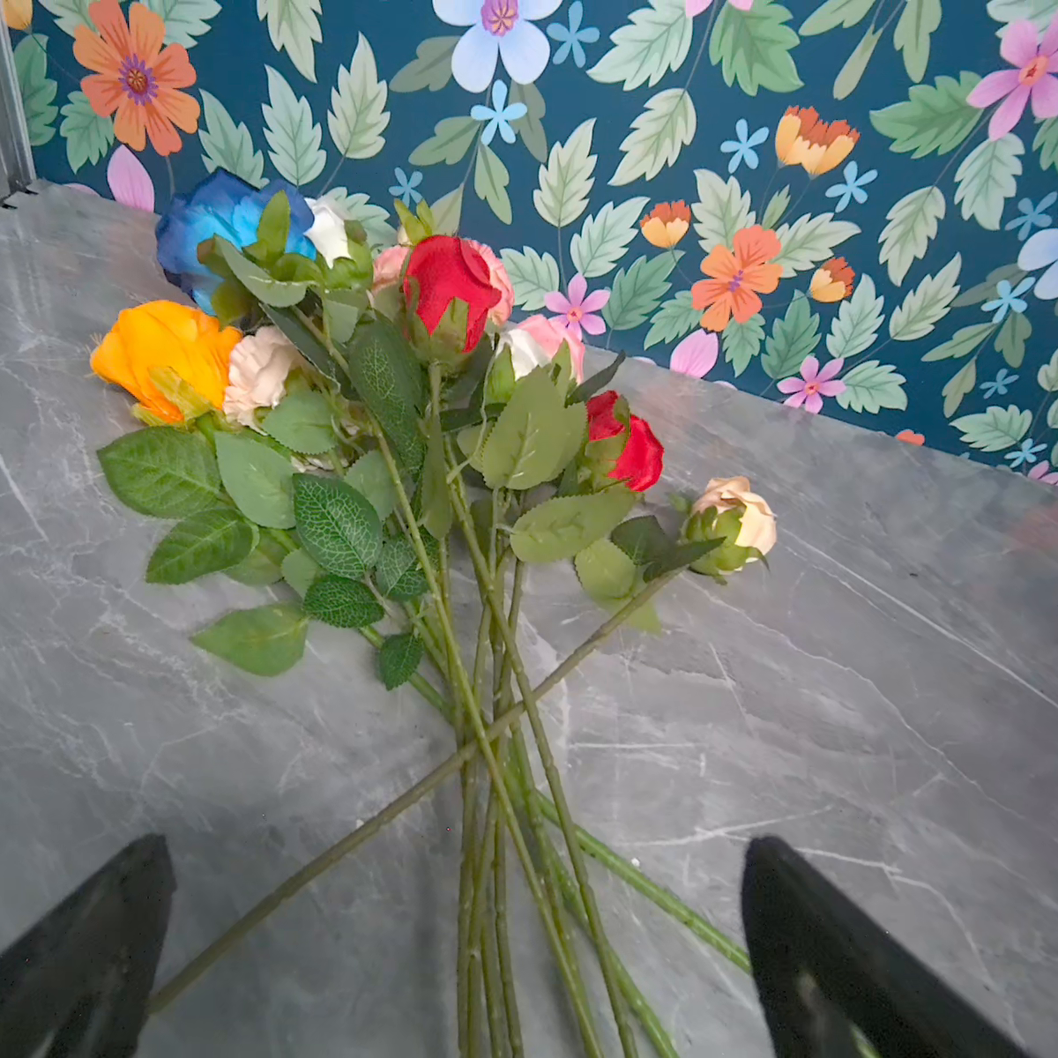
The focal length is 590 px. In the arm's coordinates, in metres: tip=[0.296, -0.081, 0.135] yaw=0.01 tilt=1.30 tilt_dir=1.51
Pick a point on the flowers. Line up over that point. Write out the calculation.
Flowers: pixel (383, 393)
Where the gripper would land: (352, 1026)
Offset right in the image ≈ -0.027 m, after correcting for the viewing angle (in raw pixels, the point is right of the landing spot)
Offset up in the image ≈ 0.208 m
Image right, in the arm's axes = (cos(yaw), sin(yaw)) = (cos(0.01), sin(0.01)) = (1.000, 0.010)
Image up, in the arm's axes = (-sin(yaw), cos(yaw)) = (-0.010, 1.000)
Move = offset right · image right + offset up · image up = -0.027 · (1.000, 0.010) + 0.208 · (-0.010, 1.000) = (-0.029, 0.208) m
Goal = tip + move = (0.296, -0.081) + (-0.029, 0.208) = (0.267, 0.127) m
Distance to move = √((-0.029)² + 0.208²) = 0.210 m
Lined up already (within 0.02 m)? 0.210 ≥ 0.02, so no
